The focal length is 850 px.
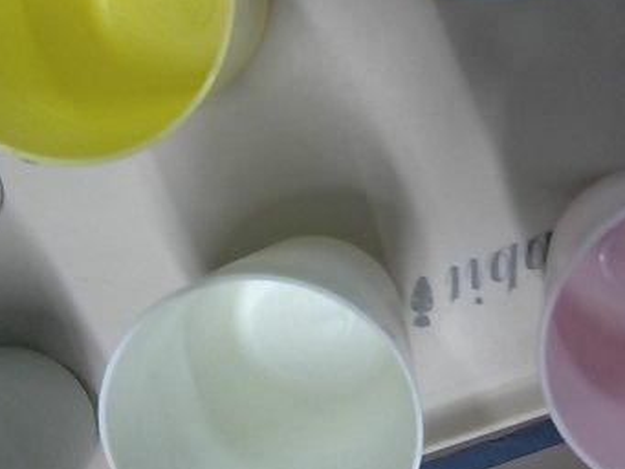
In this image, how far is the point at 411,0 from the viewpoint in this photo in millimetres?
268

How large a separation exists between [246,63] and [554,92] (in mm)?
102

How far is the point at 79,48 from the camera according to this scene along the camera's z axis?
267mm

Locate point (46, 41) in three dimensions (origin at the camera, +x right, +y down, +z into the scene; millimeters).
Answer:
(-80, -58, 260)

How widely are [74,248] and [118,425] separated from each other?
0.277 ft

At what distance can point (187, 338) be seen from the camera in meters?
0.270

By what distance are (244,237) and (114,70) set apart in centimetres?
6.9

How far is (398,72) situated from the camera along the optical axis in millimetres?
273

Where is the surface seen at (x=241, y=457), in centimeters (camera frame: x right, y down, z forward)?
(-2.2, 7.0, 27.2)

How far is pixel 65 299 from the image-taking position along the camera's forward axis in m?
0.306

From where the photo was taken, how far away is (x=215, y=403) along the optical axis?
278 millimetres

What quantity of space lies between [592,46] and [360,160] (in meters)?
0.086

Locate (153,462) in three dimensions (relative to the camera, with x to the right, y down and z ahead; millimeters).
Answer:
(-45, 65, 246)

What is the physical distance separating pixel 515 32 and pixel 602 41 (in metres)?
0.029

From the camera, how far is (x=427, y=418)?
0.996 ft

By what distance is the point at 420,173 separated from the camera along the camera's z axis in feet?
0.926

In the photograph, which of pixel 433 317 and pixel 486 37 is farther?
pixel 433 317

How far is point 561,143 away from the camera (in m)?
0.280

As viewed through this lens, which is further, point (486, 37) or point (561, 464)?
point (561, 464)

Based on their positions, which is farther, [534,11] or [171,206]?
[171,206]

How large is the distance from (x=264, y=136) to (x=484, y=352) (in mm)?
107
